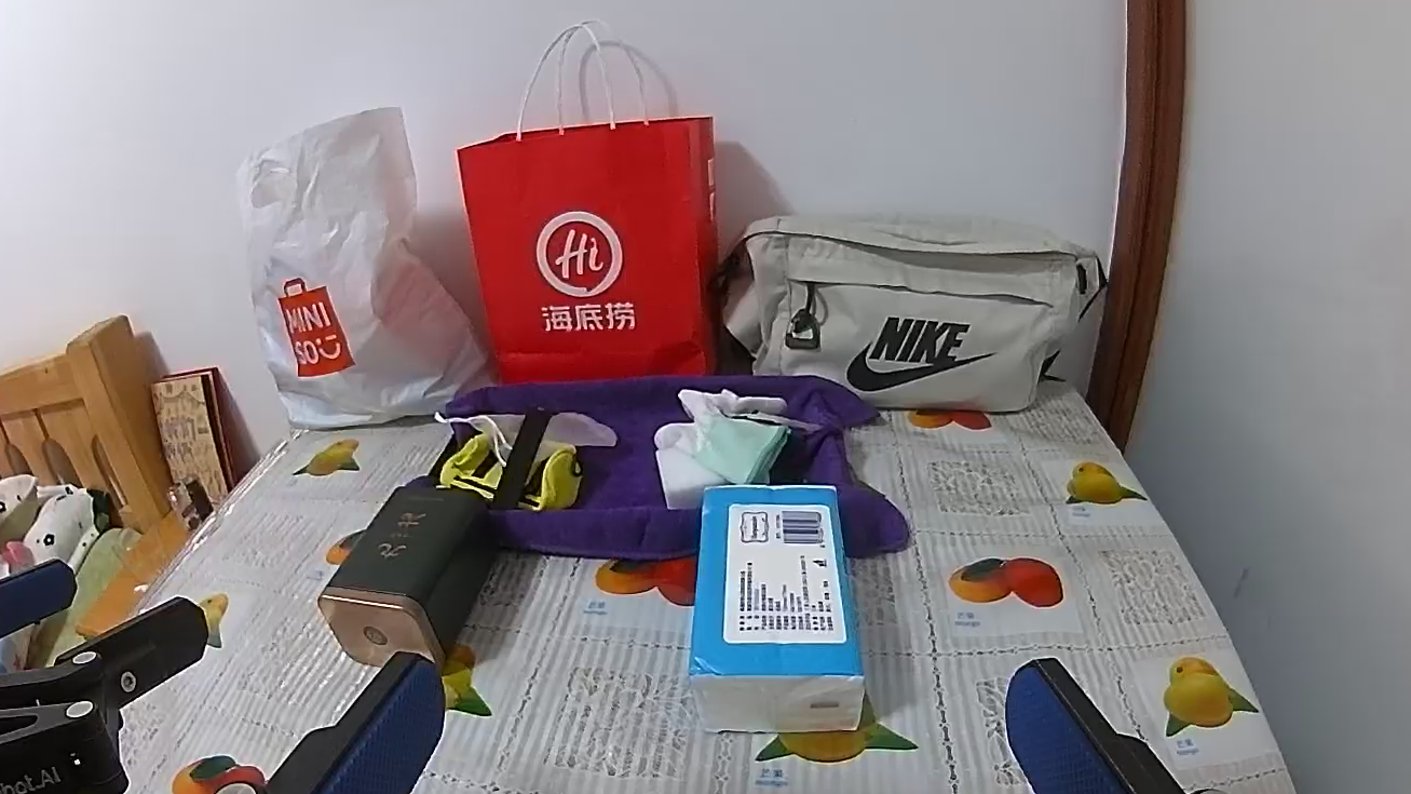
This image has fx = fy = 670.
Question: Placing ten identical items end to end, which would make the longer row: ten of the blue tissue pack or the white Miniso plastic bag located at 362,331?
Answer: the white Miniso plastic bag

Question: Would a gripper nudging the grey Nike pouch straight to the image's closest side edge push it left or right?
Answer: right

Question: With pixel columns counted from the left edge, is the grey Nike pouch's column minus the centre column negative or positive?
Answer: positive

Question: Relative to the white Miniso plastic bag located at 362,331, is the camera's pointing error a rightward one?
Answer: yes

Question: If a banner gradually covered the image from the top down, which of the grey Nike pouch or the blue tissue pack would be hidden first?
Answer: the grey Nike pouch

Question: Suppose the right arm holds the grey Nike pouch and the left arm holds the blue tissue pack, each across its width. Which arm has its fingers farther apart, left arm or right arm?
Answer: right arm

